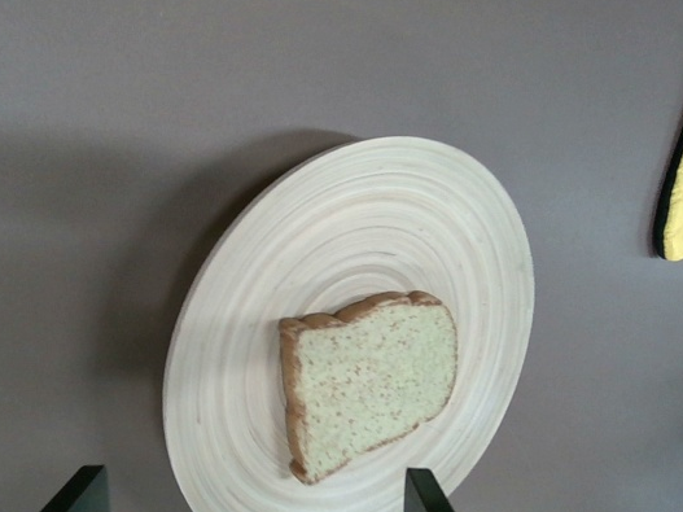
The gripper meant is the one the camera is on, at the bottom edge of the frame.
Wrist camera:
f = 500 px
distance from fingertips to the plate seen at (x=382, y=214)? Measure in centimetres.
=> About 22cm straight-line.
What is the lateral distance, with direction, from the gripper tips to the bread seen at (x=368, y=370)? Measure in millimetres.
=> Approximately 67mm right.
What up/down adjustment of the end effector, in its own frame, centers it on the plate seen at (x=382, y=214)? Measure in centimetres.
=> It's 11cm up.
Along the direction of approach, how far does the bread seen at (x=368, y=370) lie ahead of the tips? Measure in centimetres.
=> That'd be 19cm.
